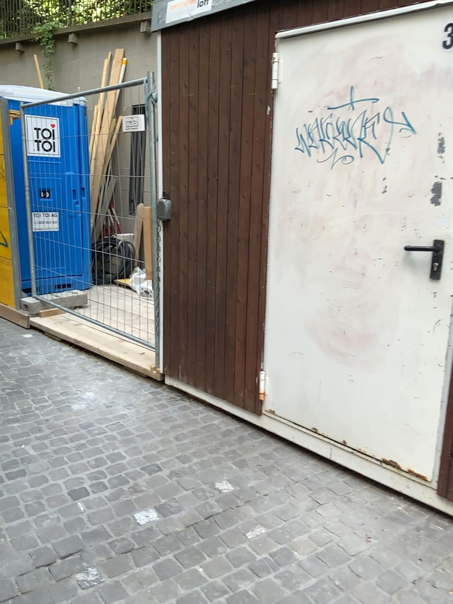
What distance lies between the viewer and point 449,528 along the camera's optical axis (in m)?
2.35

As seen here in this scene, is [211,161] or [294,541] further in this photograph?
[211,161]

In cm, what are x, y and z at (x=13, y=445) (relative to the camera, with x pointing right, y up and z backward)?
(-117, -78, -297)

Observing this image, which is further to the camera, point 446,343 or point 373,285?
point 373,285

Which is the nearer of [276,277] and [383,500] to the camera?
[383,500]

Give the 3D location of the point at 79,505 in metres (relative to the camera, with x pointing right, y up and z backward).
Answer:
(-0.67, -0.93, -2.46)

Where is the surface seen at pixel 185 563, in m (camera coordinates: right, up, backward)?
(-0.16, -1.02, -2.11)

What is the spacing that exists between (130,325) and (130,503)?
237 cm

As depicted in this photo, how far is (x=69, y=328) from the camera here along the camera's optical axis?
4.87m

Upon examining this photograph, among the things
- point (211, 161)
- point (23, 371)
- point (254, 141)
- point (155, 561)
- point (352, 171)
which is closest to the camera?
point (155, 561)

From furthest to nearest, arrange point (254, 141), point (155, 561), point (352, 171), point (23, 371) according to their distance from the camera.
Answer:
point (23, 371) > point (254, 141) > point (352, 171) > point (155, 561)

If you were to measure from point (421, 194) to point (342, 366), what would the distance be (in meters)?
0.91

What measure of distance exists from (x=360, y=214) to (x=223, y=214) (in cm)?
90

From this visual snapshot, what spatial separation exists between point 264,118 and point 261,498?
190 cm

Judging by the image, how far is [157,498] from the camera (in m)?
2.53

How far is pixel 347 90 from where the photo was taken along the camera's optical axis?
242cm

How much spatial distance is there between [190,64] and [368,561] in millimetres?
2720

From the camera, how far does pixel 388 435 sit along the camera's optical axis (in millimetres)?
2529

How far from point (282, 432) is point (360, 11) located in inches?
83.2

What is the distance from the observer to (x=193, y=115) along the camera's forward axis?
3.18 meters

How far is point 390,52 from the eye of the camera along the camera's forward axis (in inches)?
88.7

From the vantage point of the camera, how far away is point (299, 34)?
257cm

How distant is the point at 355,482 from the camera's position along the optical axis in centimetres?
268
